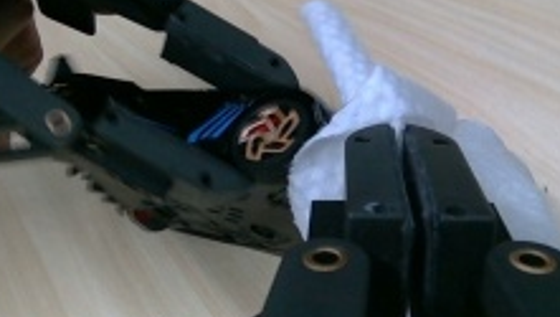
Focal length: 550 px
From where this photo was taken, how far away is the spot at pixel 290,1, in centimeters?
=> I'd estimate 30.2 cm.
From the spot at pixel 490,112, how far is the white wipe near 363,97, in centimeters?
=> Roughly 10.0 cm.
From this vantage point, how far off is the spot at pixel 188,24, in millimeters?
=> 150 mm.
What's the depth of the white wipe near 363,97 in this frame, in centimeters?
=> 11.8 cm from the camera.
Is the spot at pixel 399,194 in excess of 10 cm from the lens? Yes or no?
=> no
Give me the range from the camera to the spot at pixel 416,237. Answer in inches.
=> 3.1 in, roughly.
